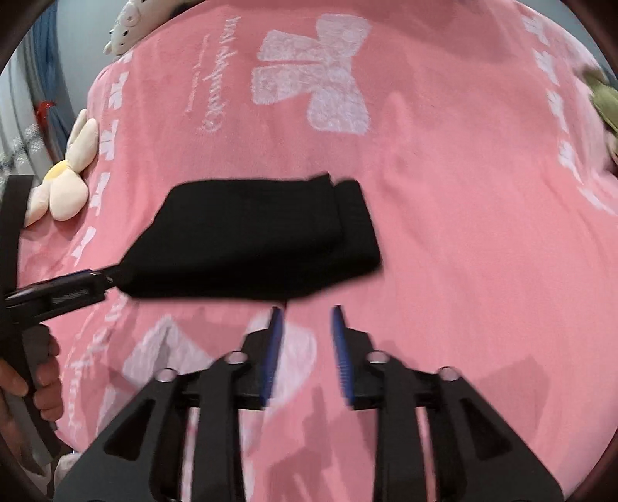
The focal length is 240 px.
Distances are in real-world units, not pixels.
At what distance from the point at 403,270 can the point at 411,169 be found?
0.17 m

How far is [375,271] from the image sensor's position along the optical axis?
0.691 feet

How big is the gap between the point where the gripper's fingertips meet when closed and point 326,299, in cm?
8.5

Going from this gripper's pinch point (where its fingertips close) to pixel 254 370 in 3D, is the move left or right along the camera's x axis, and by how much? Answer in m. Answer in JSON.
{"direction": "left", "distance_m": 0.019}

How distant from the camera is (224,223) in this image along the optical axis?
0.832 ft

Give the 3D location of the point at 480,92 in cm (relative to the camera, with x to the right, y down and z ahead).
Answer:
(32.2, -29.4, 27.1)

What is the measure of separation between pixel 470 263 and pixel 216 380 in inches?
8.35

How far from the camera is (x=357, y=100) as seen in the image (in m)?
0.33

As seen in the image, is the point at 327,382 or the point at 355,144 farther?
the point at 355,144

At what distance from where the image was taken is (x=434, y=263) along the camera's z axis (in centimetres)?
19.2

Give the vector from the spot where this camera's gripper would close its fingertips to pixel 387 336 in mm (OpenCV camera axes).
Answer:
(59, 27, 34)

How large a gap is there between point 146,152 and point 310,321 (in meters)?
0.48

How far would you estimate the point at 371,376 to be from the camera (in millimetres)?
72

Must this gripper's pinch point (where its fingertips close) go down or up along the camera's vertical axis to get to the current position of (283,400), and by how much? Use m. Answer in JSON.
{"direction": "down", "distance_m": 0.075}

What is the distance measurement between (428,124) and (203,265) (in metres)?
0.37

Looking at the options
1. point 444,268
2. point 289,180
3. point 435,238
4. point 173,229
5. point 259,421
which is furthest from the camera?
point 289,180

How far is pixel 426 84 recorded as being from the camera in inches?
11.66

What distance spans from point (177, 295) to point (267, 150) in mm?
260

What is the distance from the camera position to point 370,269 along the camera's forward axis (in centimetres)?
20.3

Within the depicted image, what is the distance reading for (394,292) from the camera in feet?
0.61

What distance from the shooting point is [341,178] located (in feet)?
1.10

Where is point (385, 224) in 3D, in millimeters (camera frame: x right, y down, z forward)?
(87, -30, 252)

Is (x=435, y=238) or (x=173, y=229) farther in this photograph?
(x=173, y=229)

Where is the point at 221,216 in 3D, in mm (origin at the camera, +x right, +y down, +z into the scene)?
(-101, -42, 266)

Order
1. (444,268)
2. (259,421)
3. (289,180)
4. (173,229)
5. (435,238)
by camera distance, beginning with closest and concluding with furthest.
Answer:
(259,421) < (444,268) < (435,238) < (173,229) < (289,180)

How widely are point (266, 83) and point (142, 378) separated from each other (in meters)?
0.47

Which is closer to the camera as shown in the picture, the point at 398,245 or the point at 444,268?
the point at 444,268
